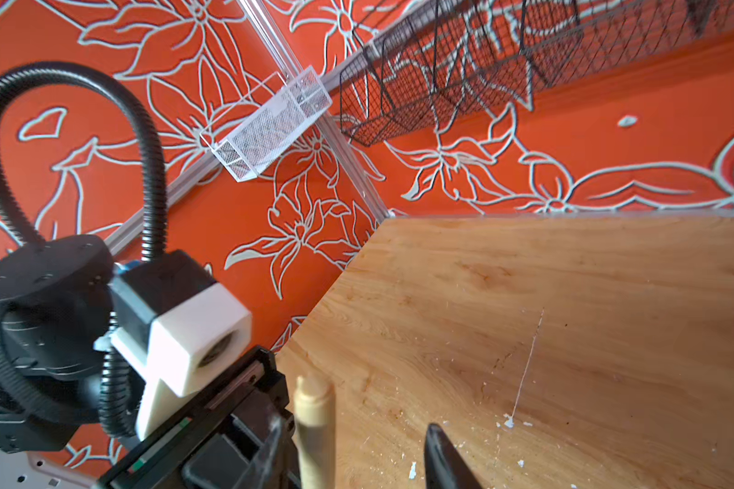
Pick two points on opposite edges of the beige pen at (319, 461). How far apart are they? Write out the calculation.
Physical span ≈ 1.1 cm
Endpoints: (298, 461), (334, 461)
Apparent span = 334 - 298 = 36 px
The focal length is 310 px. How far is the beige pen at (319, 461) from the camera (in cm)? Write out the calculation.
Depth = focal length · physical span / apparent span = 310 · 1.1 / 36 = 9.5 cm
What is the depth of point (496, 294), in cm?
52.9
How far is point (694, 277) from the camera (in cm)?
37.7
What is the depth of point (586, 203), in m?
0.551
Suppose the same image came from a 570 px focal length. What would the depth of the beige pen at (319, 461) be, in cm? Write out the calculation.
Depth = focal length · physical span / apparent span = 570 · 1.1 / 36 = 17.4 cm
